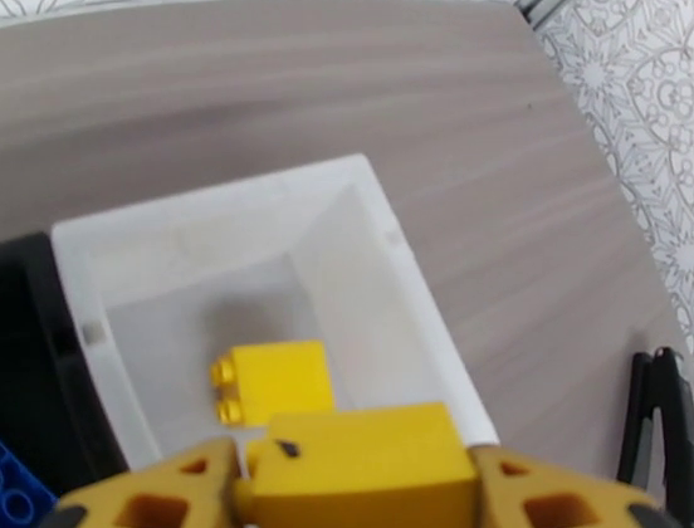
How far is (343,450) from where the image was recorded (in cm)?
9.3

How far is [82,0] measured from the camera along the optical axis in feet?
0.879

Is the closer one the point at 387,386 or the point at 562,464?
the point at 387,386

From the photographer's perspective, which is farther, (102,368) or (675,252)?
(675,252)

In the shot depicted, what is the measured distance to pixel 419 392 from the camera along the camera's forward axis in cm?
19.9

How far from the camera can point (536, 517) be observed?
0.071 metres

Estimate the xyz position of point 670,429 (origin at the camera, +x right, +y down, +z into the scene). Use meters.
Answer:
(0.217, 0.117, 0.289)

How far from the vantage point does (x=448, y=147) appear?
33.5 centimetres

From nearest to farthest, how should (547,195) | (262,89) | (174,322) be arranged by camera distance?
(174,322) < (262,89) < (547,195)

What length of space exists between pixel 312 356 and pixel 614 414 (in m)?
0.241

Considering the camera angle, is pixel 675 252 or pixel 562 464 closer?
pixel 562 464

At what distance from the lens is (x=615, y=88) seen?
18.04 inches

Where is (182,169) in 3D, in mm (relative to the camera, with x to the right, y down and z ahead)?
(-82, -46, 250)

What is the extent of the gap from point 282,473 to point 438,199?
0.251 meters

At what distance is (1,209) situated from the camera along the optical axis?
20.2 cm

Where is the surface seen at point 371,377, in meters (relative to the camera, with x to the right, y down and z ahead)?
(0.011, 0.049, 0.225)

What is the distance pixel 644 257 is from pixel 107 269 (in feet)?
1.342

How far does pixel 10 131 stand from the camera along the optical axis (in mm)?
214

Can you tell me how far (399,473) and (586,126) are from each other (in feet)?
1.407

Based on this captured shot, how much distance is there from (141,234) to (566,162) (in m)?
0.343

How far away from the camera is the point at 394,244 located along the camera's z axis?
0.632 feet

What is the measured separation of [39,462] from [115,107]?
0.177m

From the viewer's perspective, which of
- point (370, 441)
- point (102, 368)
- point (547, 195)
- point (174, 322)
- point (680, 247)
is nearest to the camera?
point (370, 441)
